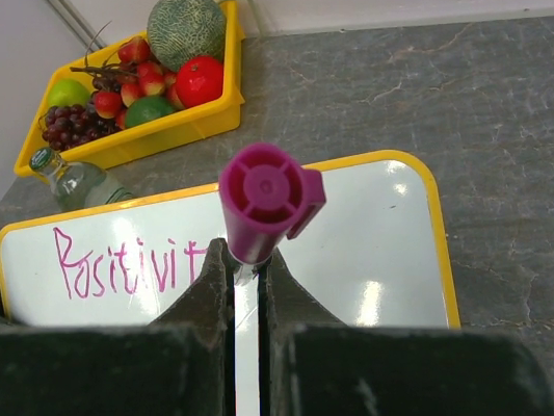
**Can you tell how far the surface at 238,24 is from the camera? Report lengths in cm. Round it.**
62 centimeters

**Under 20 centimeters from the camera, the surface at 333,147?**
no

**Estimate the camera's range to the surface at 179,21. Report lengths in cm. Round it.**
54 centimeters

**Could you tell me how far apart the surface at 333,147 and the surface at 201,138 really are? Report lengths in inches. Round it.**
8 inches

